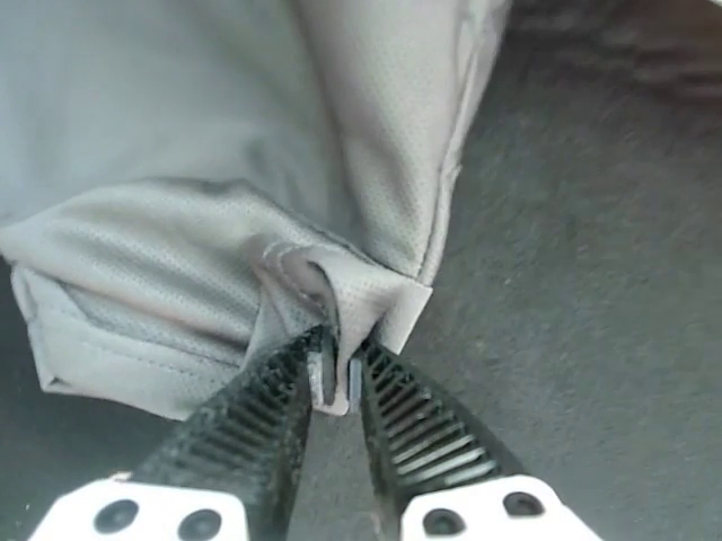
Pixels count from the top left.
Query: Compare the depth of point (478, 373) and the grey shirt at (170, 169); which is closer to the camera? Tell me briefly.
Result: The grey shirt at (170, 169) is in front.
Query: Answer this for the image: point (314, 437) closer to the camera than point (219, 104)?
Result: nope
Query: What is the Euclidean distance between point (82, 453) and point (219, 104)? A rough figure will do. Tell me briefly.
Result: Approximately 6 inches.
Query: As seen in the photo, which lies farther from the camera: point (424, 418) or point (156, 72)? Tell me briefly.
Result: Point (156, 72), it's more distant.
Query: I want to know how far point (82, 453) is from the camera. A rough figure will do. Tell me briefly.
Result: It's roughly 9 inches from the lens.
